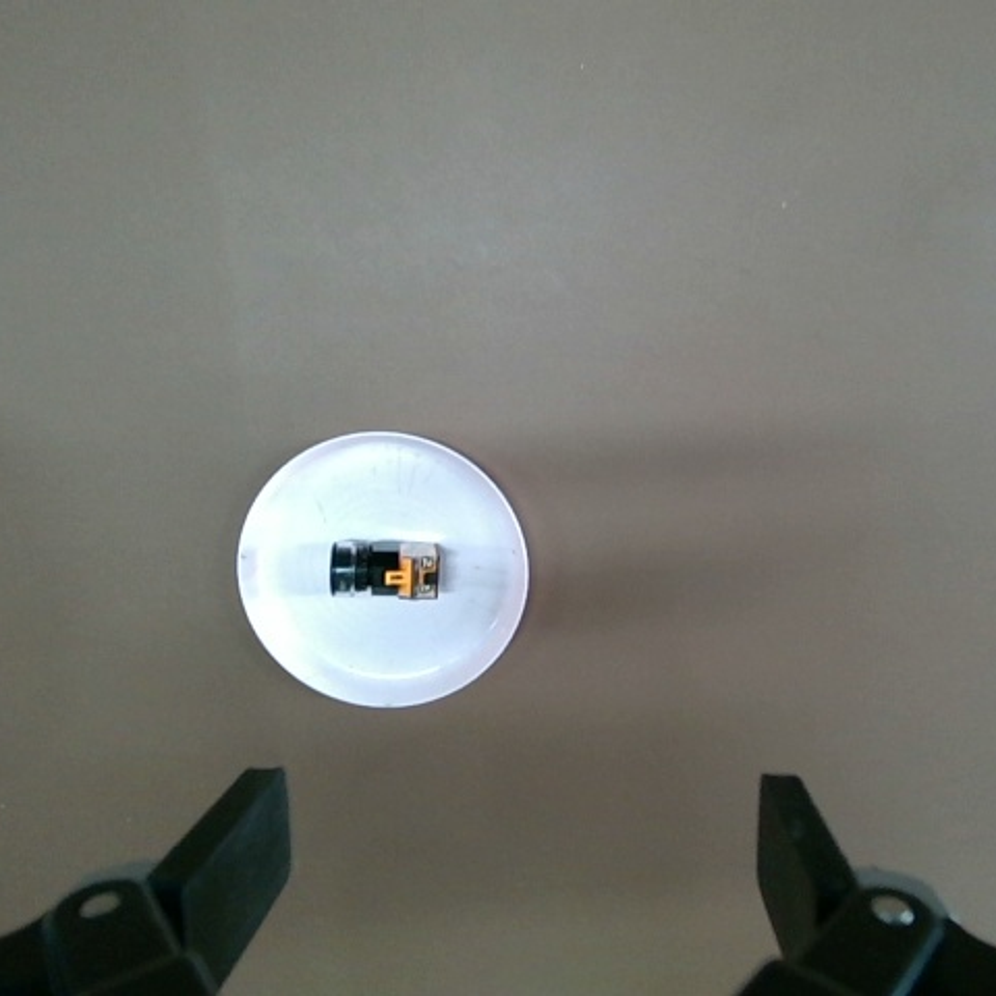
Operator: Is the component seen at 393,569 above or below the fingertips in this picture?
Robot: Above
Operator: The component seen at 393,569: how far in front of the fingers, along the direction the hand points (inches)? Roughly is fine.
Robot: 13 inches
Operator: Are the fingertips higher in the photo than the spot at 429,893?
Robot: Yes
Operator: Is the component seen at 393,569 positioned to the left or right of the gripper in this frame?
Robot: Left
